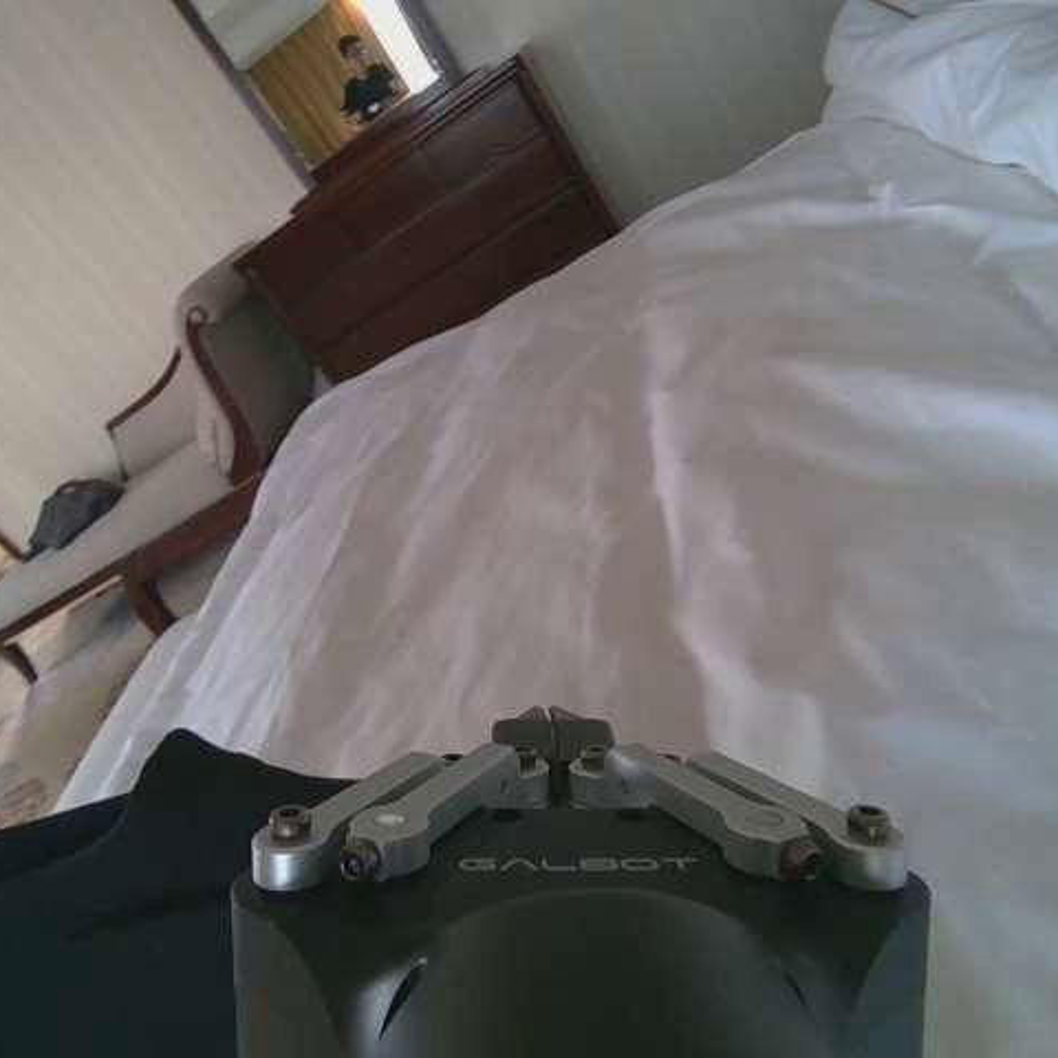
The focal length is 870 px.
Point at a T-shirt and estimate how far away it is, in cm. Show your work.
Pixel: (366, 93)
Opposite edges: (351, 113), (386, 68)
Span in pixels = √((386 - 351)² + (113 - 68)²) = 57 px
True span ≈ 19.4 cm
Distance = focal length × true span / span in pixels = 870 × 19.4 / 57 = 296.1 cm
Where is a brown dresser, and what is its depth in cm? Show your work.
Pixel: (463, 199)
Opposite edges: (275, 306), (565, 138)
Span in pixels = √((565 - 275)² + (306 - 138)²) = 335 px
True span ≈ 111.2 cm
Distance = focal length × true span / span in pixels = 870 × 111.2 / 335 = 288.8 cm
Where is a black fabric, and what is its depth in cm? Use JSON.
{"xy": [78, 505], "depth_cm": 352.3}
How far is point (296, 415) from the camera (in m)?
3.265
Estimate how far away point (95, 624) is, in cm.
381.1
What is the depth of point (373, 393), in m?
1.411
